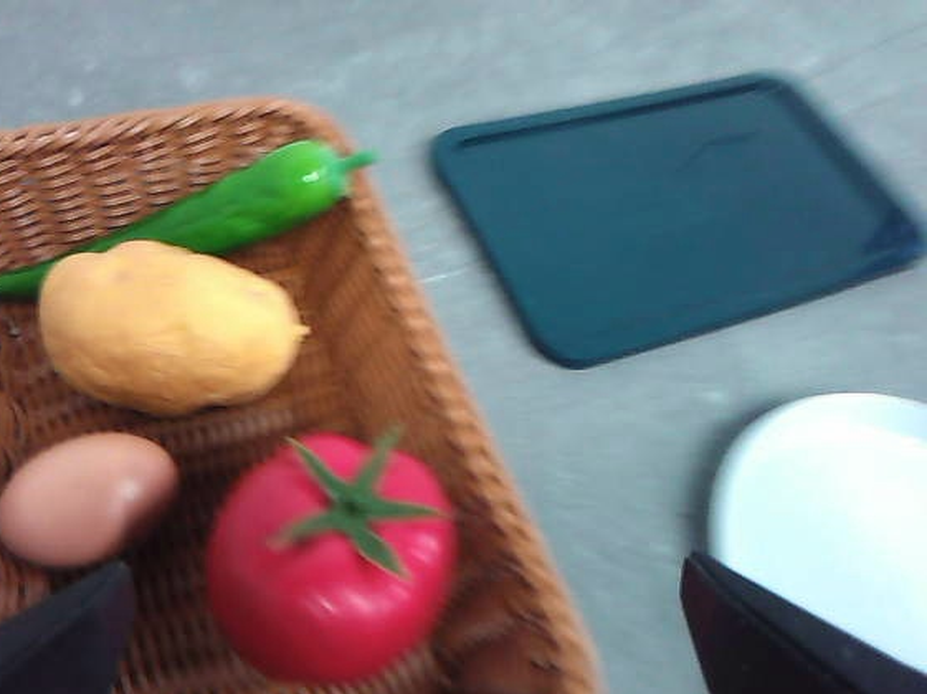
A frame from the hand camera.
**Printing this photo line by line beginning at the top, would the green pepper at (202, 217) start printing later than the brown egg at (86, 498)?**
no

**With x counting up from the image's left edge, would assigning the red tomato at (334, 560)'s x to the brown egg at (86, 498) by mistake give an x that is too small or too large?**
too large

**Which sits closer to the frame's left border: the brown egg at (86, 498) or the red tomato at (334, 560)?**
the brown egg

